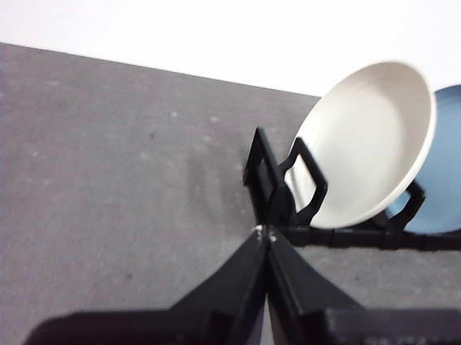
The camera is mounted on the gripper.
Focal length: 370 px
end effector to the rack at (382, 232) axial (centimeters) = 26.3
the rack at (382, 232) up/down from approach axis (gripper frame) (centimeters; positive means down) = +15.0
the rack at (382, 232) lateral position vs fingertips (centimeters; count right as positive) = +13.1
